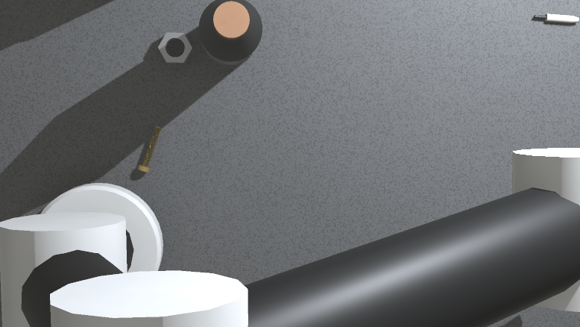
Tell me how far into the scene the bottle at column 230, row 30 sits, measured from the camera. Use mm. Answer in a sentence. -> It's about 675mm away.
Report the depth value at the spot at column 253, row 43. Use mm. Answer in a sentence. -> I'd estimate 758mm.
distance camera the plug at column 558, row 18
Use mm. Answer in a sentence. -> I'd say 923mm.
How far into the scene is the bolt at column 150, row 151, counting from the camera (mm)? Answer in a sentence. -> It's roughly 898mm from the lens.
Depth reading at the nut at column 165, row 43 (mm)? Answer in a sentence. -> The depth is 882mm.
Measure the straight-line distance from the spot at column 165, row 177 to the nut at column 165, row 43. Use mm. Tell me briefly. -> About 148mm.
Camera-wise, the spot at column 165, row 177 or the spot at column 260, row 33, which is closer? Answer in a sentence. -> It looks like the spot at column 260, row 33 is nearer.
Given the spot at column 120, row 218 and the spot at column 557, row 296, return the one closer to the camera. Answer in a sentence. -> That's the spot at column 557, row 296.
